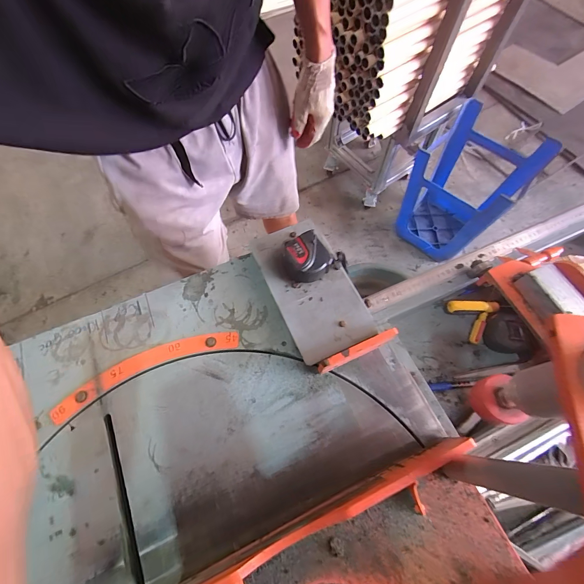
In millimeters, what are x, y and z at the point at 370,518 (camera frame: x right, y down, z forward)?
(86, 248, 346)

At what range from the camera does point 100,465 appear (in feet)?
1.24

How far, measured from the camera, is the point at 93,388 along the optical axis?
1.349 ft

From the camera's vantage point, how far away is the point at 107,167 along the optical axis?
1.635ft

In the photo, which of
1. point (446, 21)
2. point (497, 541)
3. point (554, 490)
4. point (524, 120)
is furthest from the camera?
point (524, 120)

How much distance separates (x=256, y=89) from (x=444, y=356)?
0.56 meters

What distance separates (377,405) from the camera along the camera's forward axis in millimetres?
406

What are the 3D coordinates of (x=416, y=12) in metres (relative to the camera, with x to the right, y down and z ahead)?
(0.297, -0.664, 0.751)

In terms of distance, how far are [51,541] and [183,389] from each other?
20.0 centimetres

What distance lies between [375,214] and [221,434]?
138.3 cm

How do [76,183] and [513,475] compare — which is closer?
[513,475]

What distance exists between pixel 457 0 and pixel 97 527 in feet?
3.71

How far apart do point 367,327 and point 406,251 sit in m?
1.01

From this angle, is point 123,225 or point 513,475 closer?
point 513,475

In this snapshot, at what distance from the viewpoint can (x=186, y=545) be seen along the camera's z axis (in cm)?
34.5

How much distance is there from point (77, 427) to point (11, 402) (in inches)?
6.88

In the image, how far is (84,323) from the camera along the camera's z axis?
452 millimetres

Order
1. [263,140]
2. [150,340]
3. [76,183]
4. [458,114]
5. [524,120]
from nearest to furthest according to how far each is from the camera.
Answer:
[150,340]
[263,140]
[458,114]
[76,183]
[524,120]

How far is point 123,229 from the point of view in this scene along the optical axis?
132.9cm

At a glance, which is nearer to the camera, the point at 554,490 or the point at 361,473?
the point at 554,490

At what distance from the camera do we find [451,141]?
1.16 m

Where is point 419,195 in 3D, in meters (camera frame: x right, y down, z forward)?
(0.450, -0.340, 1.112)

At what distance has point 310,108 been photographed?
55.9 centimetres
